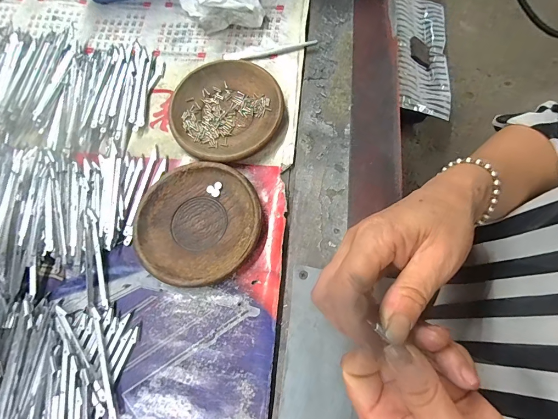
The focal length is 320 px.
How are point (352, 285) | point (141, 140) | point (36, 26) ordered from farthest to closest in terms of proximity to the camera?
point (36, 26), point (141, 140), point (352, 285)

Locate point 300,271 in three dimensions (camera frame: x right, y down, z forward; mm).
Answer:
(19, 55, 286)

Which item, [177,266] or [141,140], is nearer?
[177,266]

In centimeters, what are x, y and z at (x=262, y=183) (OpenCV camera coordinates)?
(-1.6, -2.6, 31.8)

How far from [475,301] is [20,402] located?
0.401 metres

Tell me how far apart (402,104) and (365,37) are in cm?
63.1

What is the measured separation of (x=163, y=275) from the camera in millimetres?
280

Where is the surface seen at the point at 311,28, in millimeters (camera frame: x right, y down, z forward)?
(37, -204, 366)

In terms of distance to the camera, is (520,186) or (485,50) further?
(485,50)

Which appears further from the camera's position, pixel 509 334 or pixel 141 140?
pixel 141 140

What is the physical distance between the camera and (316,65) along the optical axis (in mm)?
355

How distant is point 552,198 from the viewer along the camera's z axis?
0.249 m

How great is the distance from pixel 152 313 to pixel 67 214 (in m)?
0.121

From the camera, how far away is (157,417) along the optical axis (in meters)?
0.265

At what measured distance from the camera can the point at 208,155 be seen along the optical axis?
1.025 ft

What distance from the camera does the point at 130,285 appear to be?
0.973 feet

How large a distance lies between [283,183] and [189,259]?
112 mm

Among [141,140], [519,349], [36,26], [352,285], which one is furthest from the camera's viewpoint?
[36,26]

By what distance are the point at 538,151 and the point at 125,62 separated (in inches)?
16.33

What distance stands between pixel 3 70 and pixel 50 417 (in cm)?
34.0

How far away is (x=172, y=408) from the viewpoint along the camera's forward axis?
0.873 feet

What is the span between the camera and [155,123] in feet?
1.130

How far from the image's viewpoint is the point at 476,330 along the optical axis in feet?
0.949
